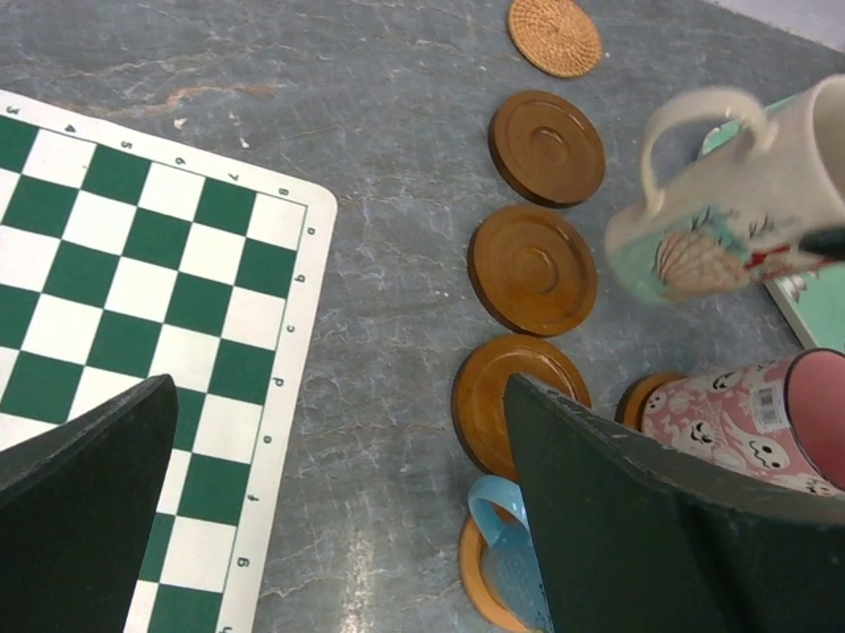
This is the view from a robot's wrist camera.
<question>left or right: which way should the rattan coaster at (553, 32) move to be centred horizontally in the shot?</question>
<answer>Left</answer>
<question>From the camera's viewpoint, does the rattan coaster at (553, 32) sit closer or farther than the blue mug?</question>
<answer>Farther</answer>
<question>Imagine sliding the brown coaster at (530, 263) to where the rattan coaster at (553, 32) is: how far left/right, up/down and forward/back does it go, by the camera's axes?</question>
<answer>Right: 5.1 cm; up: 22.7 cm; forward: 8.6 cm</answer>
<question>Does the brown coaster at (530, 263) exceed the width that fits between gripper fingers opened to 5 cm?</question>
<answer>Yes</answer>
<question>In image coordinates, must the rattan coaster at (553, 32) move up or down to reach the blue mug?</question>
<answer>Down</answer>
